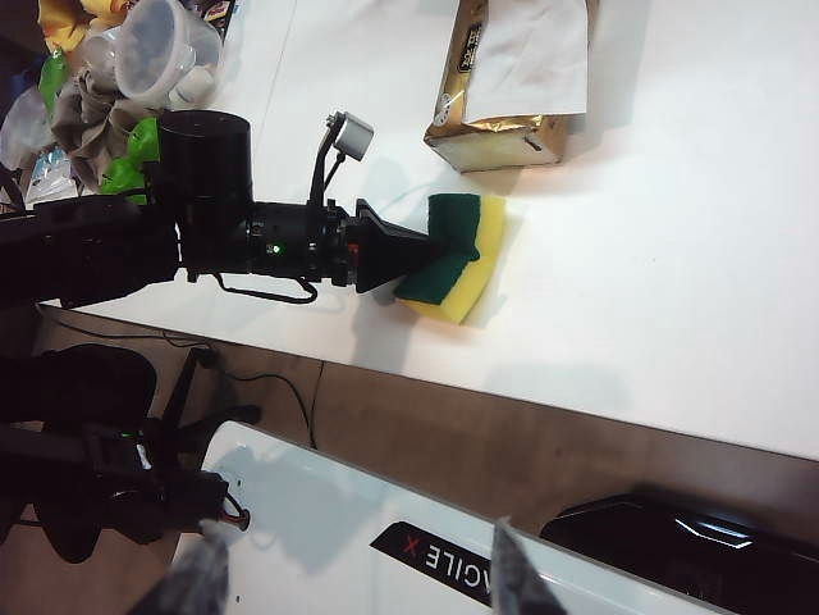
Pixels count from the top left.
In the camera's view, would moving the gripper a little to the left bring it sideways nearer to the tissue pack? No.
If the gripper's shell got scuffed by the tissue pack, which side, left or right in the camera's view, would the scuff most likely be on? Right.
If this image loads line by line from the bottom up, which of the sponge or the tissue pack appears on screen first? The sponge.
